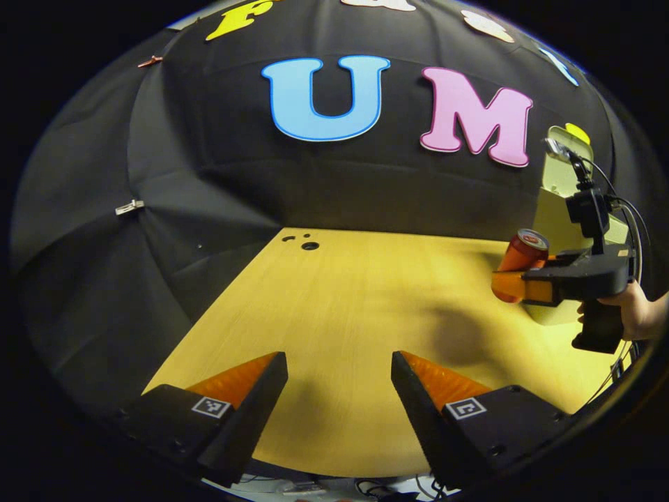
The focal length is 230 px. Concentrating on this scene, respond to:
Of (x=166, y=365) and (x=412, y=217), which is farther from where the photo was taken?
(x=412, y=217)

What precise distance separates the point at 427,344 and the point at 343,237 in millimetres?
473

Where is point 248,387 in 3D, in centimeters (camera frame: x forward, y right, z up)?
(9.4, -4.8, -8.4)

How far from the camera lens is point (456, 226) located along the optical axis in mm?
645

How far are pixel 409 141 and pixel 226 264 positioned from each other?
738 millimetres

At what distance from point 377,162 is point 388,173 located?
0.150 ft

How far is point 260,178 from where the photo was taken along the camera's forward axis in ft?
2.050

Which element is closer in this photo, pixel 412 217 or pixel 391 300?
pixel 391 300

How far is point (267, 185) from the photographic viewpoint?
64.2 centimetres

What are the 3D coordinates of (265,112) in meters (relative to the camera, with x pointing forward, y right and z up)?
(0.479, -0.189, 0.430)

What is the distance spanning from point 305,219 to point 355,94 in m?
0.462

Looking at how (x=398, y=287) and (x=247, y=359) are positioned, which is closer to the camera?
(x=247, y=359)

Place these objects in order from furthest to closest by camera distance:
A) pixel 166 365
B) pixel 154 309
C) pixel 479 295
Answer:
pixel 154 309, pixel 479 295, pixel 166 365

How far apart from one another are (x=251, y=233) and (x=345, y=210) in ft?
1.095

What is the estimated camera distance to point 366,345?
13.12 inches

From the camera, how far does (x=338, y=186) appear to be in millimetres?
623

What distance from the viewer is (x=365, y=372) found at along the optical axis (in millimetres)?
282

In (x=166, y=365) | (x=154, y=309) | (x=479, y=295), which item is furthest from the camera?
(x=154, y=309)

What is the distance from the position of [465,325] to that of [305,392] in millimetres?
319

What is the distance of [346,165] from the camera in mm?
573

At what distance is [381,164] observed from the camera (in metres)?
0.557

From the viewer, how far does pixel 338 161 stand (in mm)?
568

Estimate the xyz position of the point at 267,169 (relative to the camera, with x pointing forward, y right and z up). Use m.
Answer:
(0.602, -0.200, 0.276)
